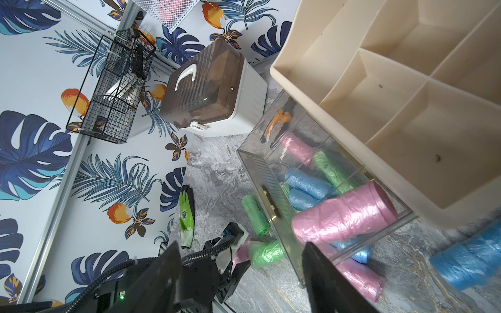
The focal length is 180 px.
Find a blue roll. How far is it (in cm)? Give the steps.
Location: (312, 185)
Endpoints: (286, 173), (328, 193)
Size in pixels = sqrt((328 - 286)**2 + (193 - 173)**2) = 47 px
Real size ~ 9.8 cm
Distance = focal length * real size / size in pixels = 180 * 9.8 / 47 = 37.5 cm
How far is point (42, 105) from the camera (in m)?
0.552
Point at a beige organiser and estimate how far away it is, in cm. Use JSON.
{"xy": [390, 68], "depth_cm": 12.6}
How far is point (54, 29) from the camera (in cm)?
57.8
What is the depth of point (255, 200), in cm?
50.3
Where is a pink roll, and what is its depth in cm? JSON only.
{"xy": [361, 212], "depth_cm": 16.5}
